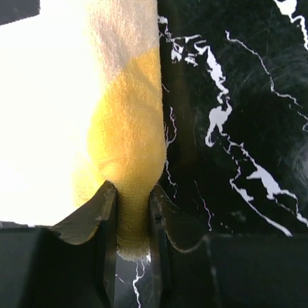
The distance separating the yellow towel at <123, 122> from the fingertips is 1.9in.
